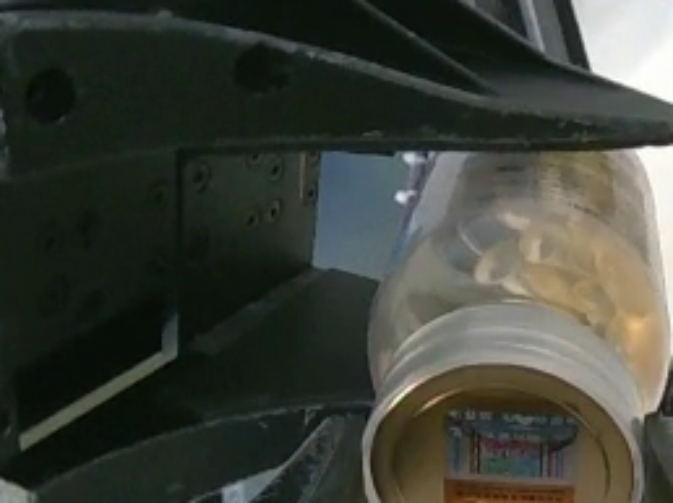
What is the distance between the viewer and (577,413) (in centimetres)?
13.1

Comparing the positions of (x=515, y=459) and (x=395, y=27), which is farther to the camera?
(x=395, y=27)

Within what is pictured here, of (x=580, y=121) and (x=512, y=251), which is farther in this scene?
(x=580, y=121)

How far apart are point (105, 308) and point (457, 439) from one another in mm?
79

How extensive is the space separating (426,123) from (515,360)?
5.6cm

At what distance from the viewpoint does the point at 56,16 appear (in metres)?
0.146

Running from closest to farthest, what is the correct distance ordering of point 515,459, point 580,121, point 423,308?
point 515,459, point 423,308, point 580,121

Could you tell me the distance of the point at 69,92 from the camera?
150mm

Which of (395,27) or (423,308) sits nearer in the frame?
(423,308)

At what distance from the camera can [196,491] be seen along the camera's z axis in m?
0.193

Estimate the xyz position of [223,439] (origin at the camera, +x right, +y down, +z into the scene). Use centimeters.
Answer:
(-2.0, 3.4, 19.1)

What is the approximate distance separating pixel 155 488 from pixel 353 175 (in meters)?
0.634

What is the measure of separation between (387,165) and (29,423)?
0.598 metres

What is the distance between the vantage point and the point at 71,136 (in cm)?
15.2

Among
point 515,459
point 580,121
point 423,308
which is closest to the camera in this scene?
point 515,459

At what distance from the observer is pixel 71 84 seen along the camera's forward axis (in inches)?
5.88

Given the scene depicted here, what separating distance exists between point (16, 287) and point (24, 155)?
0.030 meters

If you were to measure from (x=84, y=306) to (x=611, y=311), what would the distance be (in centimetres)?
9.0

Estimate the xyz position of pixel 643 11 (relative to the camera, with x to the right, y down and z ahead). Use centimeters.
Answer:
(16.6, -13.1, 54.4)

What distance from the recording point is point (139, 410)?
0.625ft

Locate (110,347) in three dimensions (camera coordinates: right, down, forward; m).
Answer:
(-0.040, 0.018, 0.194)

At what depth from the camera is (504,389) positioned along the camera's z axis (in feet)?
0.433

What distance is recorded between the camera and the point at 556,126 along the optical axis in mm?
177
